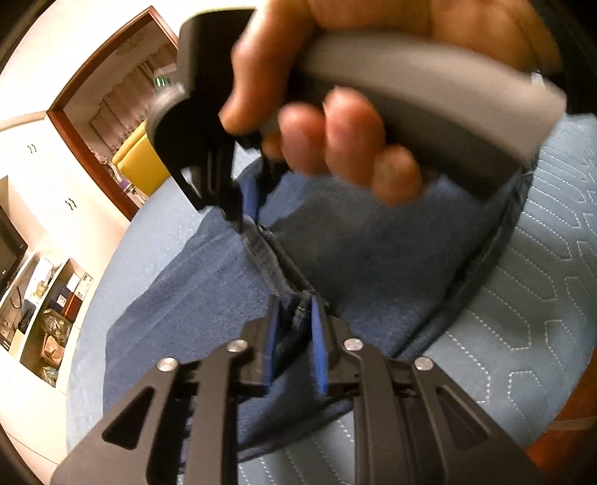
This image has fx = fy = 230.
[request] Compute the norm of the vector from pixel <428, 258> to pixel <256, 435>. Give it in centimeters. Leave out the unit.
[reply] 14.5
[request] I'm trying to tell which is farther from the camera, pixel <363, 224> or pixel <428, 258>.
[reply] pixel <363, 224>
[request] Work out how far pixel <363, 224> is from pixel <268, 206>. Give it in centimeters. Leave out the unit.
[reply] 12.8
